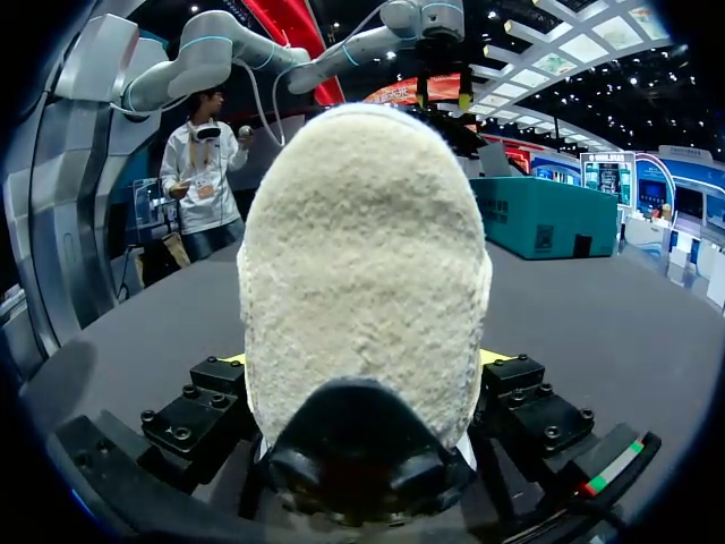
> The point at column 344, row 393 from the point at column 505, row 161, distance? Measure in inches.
Approximately 33.9 inches.
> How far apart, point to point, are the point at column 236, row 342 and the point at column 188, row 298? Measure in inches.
Approximately 5.5 inches.
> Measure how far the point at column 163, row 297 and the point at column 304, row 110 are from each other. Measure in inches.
Approximately 112.5 inches.
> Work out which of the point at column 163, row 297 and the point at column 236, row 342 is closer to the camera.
The point at column 236, row 342.
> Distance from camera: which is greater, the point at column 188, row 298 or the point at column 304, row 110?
The point at column 304, row 110.
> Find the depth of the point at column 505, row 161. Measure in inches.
Approximately 26.3 inches.
